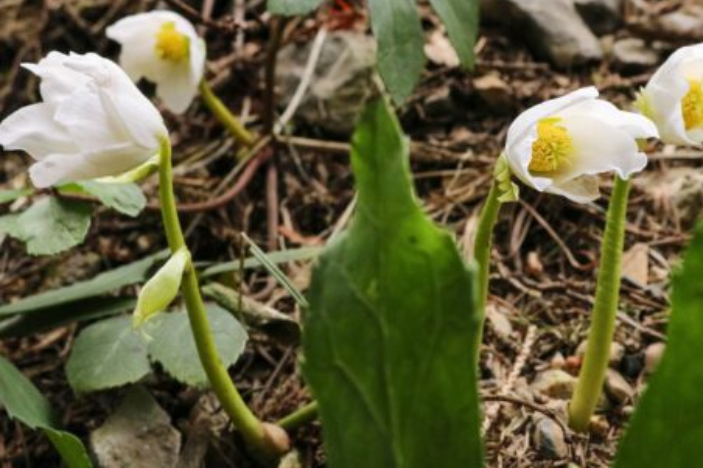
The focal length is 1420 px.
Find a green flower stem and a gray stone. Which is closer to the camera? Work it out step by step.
Green flower stem: pixel (202, 331), depth ≈ 51.7 cm
Gray stone: pixel (554, 13), depth ≈ 79.8 cm
Compare the depths: 51.7 < 79.8
Closer to the camera: green flower stem
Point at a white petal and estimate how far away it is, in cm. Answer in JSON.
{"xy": [599, 150], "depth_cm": 49.7}
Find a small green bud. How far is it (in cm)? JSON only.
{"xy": [160, 288], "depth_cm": 48.5}
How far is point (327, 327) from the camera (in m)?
0.428
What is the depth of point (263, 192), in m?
0.729
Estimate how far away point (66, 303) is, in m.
0.593
